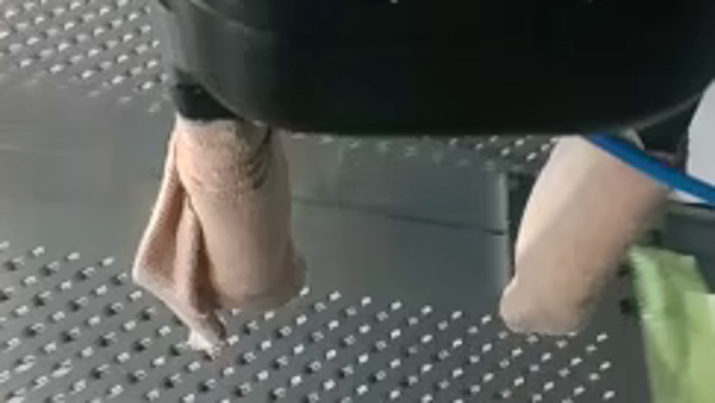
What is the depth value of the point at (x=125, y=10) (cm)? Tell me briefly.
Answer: Roughly 64.9 cm.
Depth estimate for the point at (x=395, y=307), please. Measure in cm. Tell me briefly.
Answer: Roughly 55.9 cm from the viewpoint.
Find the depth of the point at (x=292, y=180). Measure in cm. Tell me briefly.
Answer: 59.3 cm or so.
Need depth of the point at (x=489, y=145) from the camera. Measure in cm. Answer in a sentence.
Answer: The camera is 64.5 cm from the point at (x=489, y=145).
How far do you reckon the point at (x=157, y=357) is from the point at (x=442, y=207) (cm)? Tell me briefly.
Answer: Around 21.6 cm, point to point.
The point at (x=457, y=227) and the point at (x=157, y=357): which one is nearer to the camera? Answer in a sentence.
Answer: The point at (x=157, y=357) is nearer the lens.
